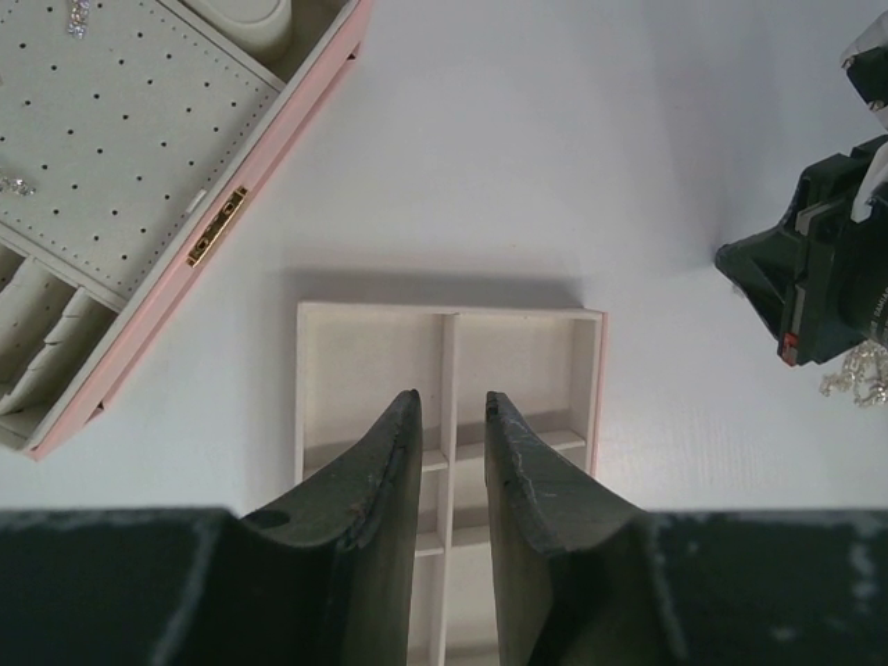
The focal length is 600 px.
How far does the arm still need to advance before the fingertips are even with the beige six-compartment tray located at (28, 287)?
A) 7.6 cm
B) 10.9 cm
A

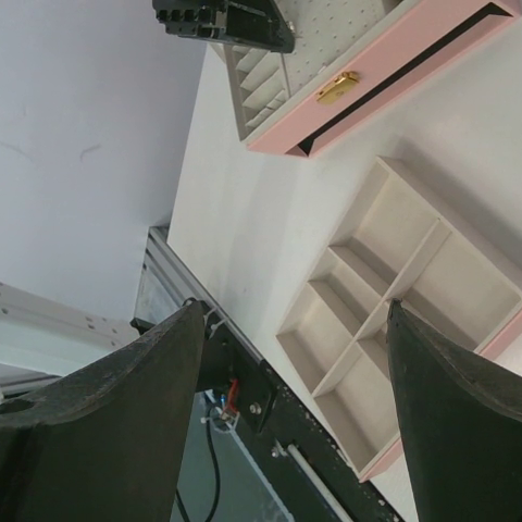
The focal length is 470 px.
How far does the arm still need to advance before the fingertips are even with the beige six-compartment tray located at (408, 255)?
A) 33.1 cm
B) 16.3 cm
B

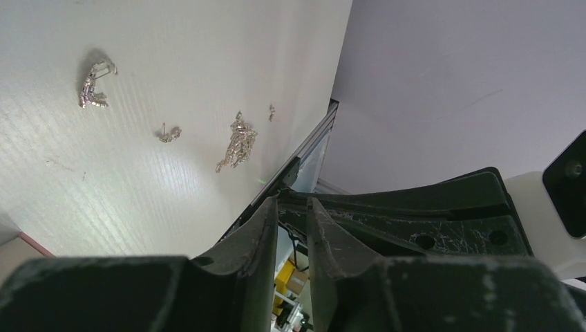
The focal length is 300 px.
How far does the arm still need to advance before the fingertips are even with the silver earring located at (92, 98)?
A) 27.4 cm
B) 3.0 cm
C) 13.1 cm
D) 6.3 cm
D

